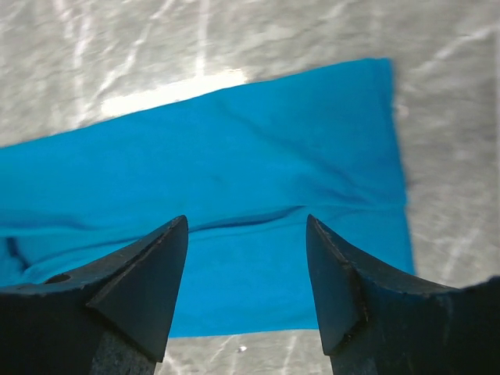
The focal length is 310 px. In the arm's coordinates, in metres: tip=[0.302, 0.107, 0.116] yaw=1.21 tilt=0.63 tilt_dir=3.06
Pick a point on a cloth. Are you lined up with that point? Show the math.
Cloth: at (245, 159)
Where the gripper would land if it went straight down: (277, 173)
Error right in the image: about -0.025 m
Error up in the image: about 0.011 m
Image right, in the arm's axes = (cos(yaw), sin(yaw)) = (cos(1.21), sin(1.21)) = (0.353, 0.936)
Image up, in the arm's axes = (-sin(yaw), cos(yaw)) = (-0.936, 0.353)
Move = error right * image right + error up * image up = -0.025 * (0.353, 0.936) + 0.011 * (-0.936, 0.353) = (-0.019, -0.020) m
New position = tip + move = (0.302, 0.107) + (-0.019, -0.020) = (0.283, 0.087) m
Distance to move = sqrt((-0.019)^2 + (-0.020)^2) = 0.028 m
Lined up (within 0.02 m)? 0.028 >= 0.02, so no
